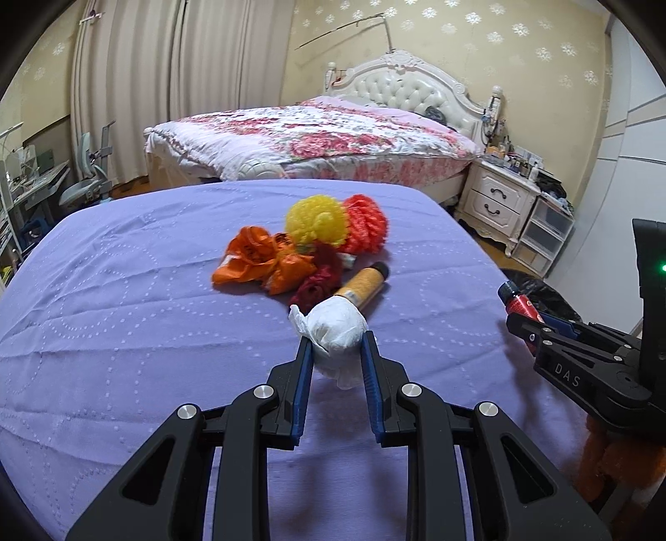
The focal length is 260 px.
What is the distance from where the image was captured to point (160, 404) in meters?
0.12

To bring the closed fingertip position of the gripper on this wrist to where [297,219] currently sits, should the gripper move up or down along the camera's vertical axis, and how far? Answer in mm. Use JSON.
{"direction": "up", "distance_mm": 85}

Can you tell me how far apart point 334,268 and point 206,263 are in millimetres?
128

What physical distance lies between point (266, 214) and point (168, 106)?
2612 millimetres

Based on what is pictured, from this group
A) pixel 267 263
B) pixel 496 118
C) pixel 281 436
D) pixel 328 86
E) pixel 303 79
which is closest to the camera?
pixel 281 436

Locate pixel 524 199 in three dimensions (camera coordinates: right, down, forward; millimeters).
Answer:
(1261, -537, 1310)

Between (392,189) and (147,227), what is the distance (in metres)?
0.39

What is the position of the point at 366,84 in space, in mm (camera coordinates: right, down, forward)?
(303, -1952, 1987)

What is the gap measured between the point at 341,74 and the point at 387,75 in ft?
2.07

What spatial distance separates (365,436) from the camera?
0.13 meters

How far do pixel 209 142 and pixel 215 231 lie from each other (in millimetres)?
519

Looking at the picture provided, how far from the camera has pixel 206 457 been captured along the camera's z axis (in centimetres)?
5.5

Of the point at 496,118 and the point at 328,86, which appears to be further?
the point at 328,86

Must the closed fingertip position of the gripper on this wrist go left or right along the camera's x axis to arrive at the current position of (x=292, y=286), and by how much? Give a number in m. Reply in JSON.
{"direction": "left", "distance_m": 0.035}

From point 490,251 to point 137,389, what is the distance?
1921mm

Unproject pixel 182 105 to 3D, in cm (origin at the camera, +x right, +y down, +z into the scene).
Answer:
(-153.7, -173.7, 175.4)

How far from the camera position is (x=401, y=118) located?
1.57 meters

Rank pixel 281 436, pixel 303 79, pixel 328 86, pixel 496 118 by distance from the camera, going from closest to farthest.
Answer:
pixel 281 436, pixel 496 118, pixel 328 86, pixel 303 79

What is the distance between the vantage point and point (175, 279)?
207 mm

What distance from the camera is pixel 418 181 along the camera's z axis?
3.497 feet

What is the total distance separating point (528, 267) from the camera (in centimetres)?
150.1

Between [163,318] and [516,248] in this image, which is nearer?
[163,318]

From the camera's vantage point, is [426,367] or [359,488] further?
[426,367]

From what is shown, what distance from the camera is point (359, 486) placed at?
10.7 centimetres

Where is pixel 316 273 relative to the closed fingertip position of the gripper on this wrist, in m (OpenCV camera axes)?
(-0.015, -0.040, 0.070)

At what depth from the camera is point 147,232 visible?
25.9cm

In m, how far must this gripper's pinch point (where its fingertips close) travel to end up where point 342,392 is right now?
0.04
